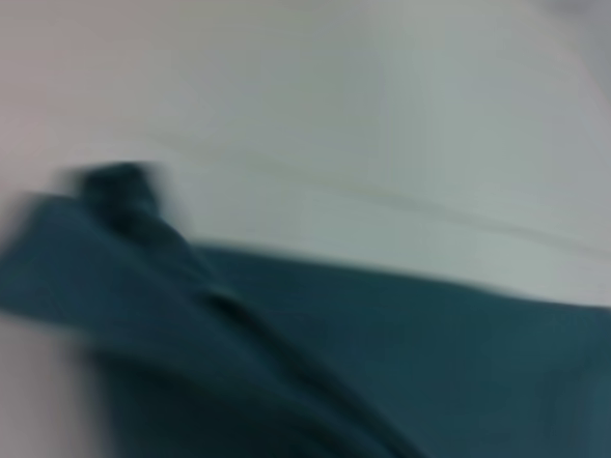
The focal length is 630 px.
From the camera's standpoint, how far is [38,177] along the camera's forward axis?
320mm

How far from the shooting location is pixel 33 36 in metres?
0.382

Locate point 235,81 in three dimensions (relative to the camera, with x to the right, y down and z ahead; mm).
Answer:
(-53, -113, 483)

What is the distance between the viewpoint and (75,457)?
0.248 meters

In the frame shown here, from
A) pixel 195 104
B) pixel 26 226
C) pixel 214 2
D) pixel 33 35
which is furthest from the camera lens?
pixel 214 2

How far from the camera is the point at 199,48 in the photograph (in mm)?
481

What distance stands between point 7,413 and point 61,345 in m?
0.038

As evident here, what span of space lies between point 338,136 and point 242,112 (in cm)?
9.6

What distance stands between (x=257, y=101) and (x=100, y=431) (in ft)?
0.960

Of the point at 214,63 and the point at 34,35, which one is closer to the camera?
the point at 34,35

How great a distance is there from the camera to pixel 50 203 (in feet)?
1.027

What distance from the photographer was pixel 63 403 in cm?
25.8

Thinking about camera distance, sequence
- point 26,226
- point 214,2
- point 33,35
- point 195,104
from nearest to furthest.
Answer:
1. point 26,226
2. point 33,35
3. point 195,104
4. point 214,2

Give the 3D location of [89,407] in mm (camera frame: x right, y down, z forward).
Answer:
(-89, 74, 263)

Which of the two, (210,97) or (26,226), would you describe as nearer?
(26,226)

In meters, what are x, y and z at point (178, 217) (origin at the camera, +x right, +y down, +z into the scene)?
(-0.071, -0.007, 0.357)

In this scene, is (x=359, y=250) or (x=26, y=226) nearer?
(x=26, y=226)

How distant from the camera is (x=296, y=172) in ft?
1.495

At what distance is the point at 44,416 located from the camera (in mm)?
251

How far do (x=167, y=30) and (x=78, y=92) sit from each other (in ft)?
0.395

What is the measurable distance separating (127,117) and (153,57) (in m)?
0.073

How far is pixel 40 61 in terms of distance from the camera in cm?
37.3

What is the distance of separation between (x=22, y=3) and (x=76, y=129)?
10.3cm
